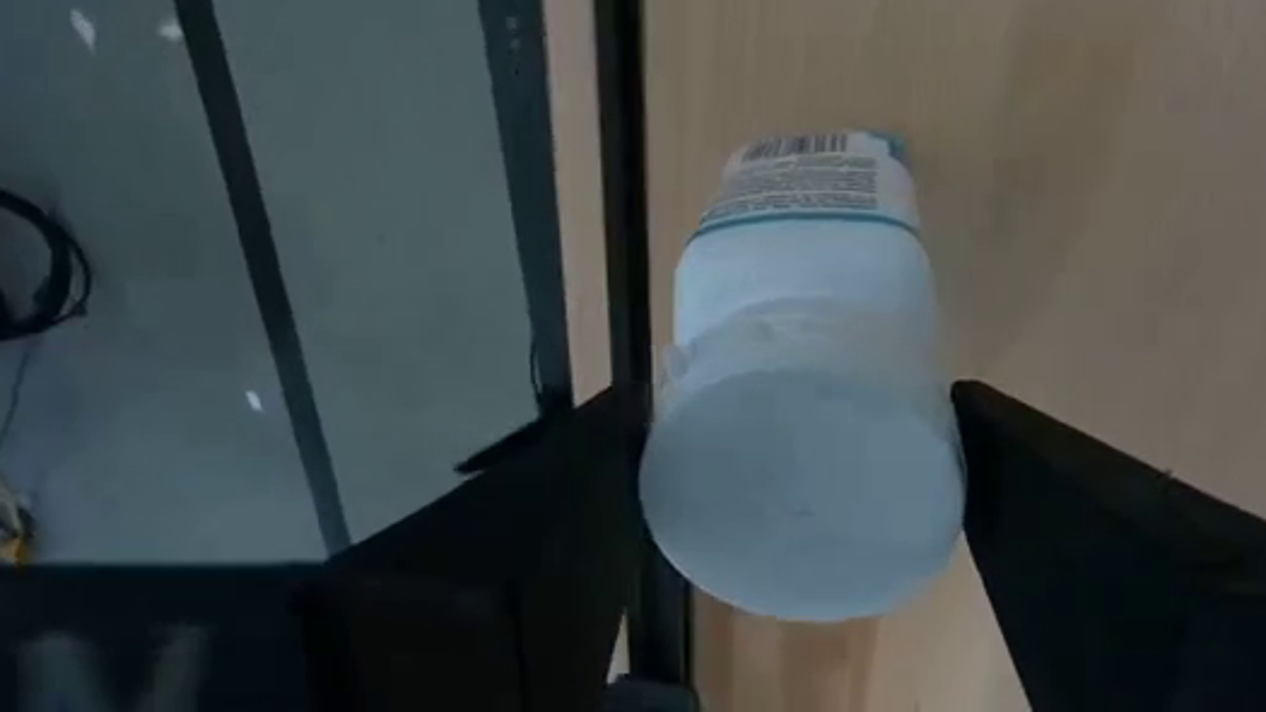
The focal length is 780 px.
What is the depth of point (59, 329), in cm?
151.9
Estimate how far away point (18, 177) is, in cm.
135.2
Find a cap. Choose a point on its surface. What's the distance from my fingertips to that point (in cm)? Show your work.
Where the fingertips would meet: pixel (815, 421), depth ≈ 11.0 cm
Cap: pixel (693, 365), depth ≈ 9.1 cm
Forward = object depth − fingertip depth = 9.1 − 11.0 = -1.9 cm
Right of the fingertips ≈ -1.6 cm
Down from the fingertips ≈ -1.0 cm
Distance = √(forward² + right² + down²) = √((-1.9)² + (-1.6)² + (-1.0)²) = 2.7 cm
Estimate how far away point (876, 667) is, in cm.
28.2
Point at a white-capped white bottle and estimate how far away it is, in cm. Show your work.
Pixel: (801, 423)
Edges: (657, 392), (941, 367)
Apparent size = √((941 − 657)² + (392 − 367)²) = 285 px
Real size ≈ 3.4 cm
Distance = focal length × real size ÷ apparent size = 780 × 3.4 ÷ 285 = 9.3 cm
